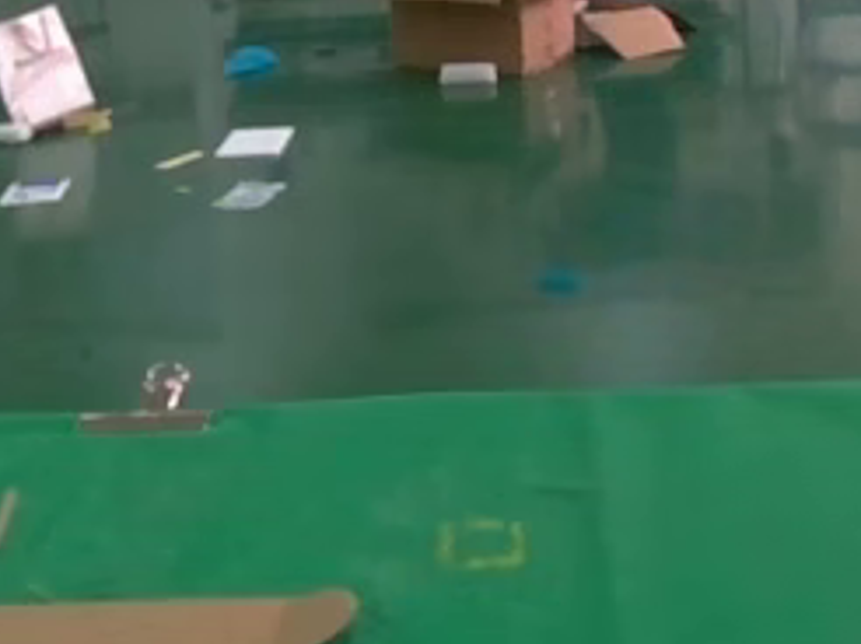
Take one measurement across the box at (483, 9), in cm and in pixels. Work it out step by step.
Real span ≈ 60.7 cm
Edge pixels: (394, 13), (573, 5)
Span in pixels = sqrt((573 - 394)^2 + (13 - 5)^2) = 179 px
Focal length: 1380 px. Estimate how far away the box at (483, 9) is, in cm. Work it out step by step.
Distance from the camera = focal length * real span / span in pixels = 1380 * 60.7 / 179 = 468.0 cm
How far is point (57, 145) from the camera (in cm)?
420.2
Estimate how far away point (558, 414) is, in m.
0.756
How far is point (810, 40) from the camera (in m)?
5.003
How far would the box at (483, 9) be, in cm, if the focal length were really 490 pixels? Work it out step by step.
Distance from the camera = focal length * real span / span in pixels = 490 * 60.7 / 179 = 166.2 cm
